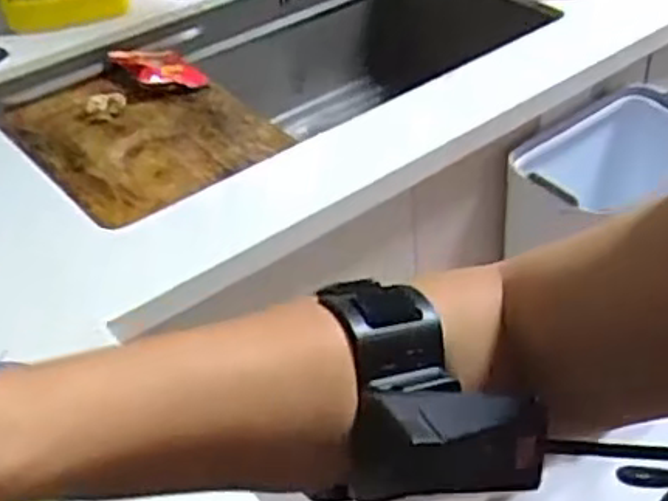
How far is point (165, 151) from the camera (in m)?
0.969
